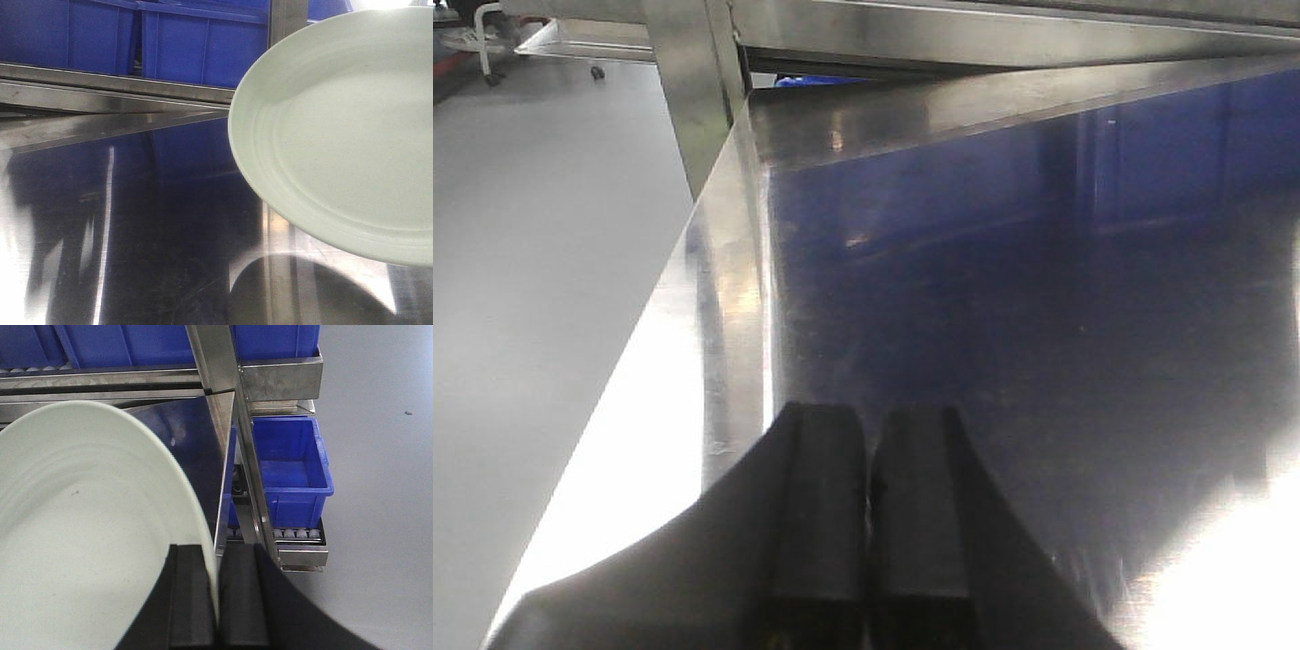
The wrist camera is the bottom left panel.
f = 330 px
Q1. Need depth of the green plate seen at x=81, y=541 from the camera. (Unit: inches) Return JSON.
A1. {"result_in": 6.6}

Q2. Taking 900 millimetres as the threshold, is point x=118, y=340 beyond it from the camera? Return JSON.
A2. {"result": false}

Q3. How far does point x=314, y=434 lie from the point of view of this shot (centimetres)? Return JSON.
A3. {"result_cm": 108.6}

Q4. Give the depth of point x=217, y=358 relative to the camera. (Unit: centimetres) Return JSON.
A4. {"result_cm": 51.2}

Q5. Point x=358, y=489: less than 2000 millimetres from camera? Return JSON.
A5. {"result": true}

